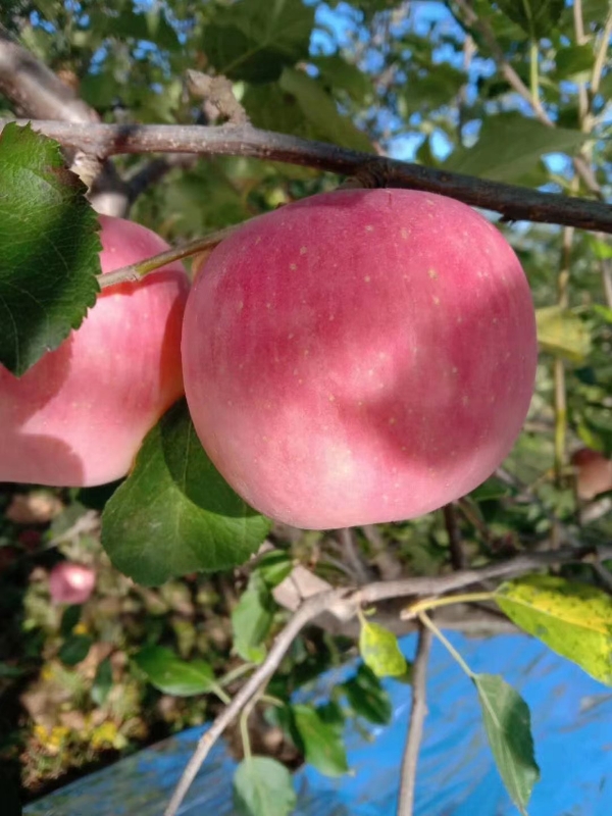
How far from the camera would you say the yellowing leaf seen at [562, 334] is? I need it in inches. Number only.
13
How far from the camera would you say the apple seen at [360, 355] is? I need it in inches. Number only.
7
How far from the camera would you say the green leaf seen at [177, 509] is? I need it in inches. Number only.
9
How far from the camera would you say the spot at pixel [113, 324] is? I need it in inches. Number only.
8
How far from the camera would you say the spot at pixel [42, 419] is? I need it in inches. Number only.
8
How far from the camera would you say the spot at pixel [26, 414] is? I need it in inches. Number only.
8
